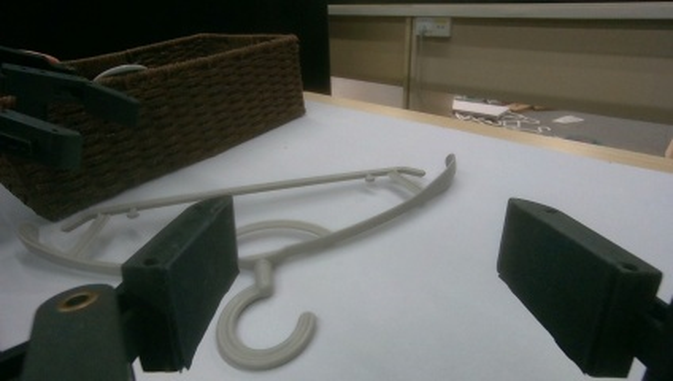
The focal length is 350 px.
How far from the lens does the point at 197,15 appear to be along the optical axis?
2.469 ft

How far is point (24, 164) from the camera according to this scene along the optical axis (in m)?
0.324

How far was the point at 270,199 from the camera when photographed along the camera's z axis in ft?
1.189

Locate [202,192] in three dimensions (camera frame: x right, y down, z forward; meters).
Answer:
(-0.142, 0.001, 0.368)

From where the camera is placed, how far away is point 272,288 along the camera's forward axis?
254 mm

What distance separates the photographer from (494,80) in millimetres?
1398

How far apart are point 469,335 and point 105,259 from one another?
0.296 meters

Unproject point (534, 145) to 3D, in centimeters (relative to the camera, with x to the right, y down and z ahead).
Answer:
(27.2, -6.4, 46.9)

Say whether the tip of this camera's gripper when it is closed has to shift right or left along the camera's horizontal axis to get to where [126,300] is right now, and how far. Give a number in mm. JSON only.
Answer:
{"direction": "left", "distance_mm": 49}

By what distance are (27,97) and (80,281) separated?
14.4 centimetres

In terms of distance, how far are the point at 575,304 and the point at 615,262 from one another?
0.013m

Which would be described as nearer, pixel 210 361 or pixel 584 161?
pixel 210 361

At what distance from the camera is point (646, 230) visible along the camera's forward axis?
0.284 meters

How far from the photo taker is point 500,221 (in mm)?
307

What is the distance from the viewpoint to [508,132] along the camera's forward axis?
51.0cm

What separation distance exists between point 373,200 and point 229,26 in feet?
2.220

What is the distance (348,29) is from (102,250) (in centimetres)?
134.8

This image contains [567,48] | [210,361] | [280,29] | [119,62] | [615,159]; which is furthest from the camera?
[567,48]

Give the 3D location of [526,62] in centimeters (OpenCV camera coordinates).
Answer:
(74.5, -50.3, 133.3)

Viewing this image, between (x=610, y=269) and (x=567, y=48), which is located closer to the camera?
(x=610, y=269)

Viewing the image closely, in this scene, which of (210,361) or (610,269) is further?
(210,361)

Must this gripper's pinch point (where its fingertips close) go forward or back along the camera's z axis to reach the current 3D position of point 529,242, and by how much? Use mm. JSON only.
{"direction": "back", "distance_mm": 26}

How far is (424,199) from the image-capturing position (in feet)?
1.111

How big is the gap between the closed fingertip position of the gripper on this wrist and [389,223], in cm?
20.8

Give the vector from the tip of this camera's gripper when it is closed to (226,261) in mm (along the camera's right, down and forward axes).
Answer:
(-38, 10, -22)

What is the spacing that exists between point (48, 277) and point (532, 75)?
1572 mm

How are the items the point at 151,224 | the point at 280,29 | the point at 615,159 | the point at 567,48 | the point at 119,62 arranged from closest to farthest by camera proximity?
1. the point at 151,224
2. the point at 615,159
3. the point at 119,62
4. the point at 280,29
5. the point at 567,48
